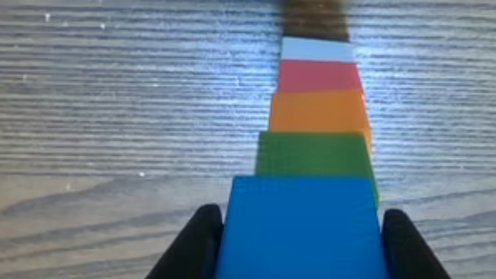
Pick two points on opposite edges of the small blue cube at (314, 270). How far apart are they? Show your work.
True size ≈ 2.4 cm
Endpoints: (218, 270), (385, 270)
Apparent size = 385 - 218 = 167 px
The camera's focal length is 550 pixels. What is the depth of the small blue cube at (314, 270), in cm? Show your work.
Depth = focal length · true size / apparent size = 550 · 2.4 / 167 = 7.9 cm
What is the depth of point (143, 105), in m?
0.216
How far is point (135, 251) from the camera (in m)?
0.241
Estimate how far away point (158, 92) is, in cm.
21.4
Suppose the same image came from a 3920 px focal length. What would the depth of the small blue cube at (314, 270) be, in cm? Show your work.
Depth = focal length · true size / apparent size = 3920 · 2.4 / 167 = 56.3 cm
